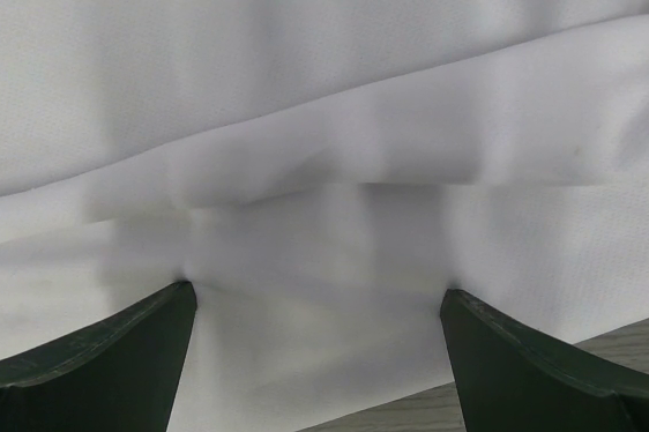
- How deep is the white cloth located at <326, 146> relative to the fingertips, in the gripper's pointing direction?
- The axial distance from the jaws to the white cloth located at <326, 146> is 1.2 inches.
